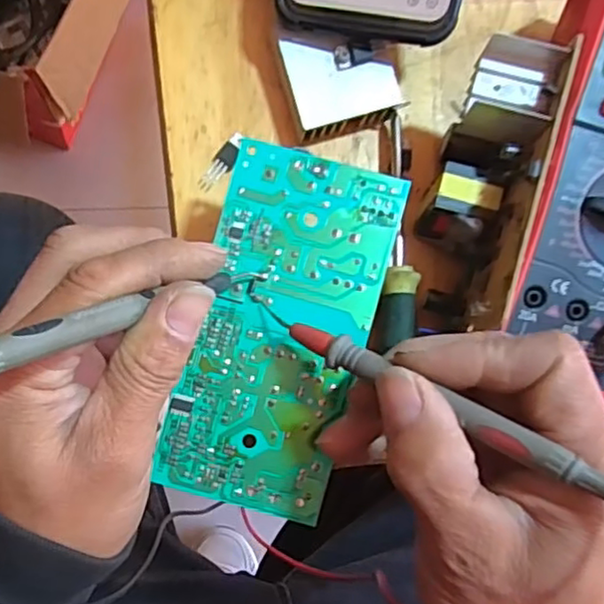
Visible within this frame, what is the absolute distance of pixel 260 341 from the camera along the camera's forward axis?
263 mm

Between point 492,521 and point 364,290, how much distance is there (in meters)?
0.106

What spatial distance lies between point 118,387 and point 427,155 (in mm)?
197

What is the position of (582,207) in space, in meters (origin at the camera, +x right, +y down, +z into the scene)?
(0.111, -0.034, 0.293)

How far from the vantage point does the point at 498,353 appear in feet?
0.721

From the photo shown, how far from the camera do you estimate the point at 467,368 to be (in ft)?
0.727

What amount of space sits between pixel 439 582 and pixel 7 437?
15.4 cm

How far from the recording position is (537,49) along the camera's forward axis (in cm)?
29.0

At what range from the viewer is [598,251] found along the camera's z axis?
11.57 inches

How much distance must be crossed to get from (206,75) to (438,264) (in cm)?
14.3

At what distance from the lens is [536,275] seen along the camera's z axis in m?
0.290

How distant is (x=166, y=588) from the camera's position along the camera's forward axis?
0.360 m

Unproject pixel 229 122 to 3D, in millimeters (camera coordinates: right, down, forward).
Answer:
(-38, -82, 319)

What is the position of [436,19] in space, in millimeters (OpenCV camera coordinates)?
(53, -115, 306)

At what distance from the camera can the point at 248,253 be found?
0.268 meters

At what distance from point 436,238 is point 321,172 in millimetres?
74

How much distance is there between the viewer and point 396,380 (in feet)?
0.706

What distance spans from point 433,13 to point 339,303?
13.2cm
